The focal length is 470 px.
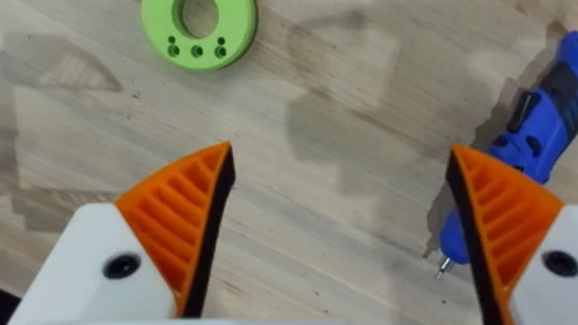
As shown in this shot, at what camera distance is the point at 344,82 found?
0.390m

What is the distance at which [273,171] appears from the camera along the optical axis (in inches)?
16.52

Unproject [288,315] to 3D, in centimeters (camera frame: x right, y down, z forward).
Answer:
(0.0, 14.7, 45.8)

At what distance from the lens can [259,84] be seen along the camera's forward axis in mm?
400

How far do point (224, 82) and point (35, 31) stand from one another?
0.167 metres

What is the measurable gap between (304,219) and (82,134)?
8.40 inches

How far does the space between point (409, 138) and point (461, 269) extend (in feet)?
0.444

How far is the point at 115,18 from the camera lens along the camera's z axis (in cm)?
40.0

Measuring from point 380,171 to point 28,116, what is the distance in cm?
31.6

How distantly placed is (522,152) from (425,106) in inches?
3.37

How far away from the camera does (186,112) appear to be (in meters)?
0.415

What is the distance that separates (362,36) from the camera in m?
0.377

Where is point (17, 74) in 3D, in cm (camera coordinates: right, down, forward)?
(-23.6, -7.7, 42.5)

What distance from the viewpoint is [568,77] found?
0.333m

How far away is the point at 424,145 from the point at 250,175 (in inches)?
6.17

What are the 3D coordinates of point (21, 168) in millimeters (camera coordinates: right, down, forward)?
(-244, 5, 450)

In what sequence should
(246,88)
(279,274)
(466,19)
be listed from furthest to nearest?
(279,274)
(246,88)
(466,19)

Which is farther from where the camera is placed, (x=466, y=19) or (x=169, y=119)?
(x=169, y=119)

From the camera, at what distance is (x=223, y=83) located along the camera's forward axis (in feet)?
1.324

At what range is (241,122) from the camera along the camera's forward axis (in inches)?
16.18

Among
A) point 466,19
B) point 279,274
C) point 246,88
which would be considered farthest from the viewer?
point 279,274

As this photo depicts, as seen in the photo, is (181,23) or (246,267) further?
(246,267)

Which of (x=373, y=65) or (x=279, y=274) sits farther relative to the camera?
(x=279, y=274)
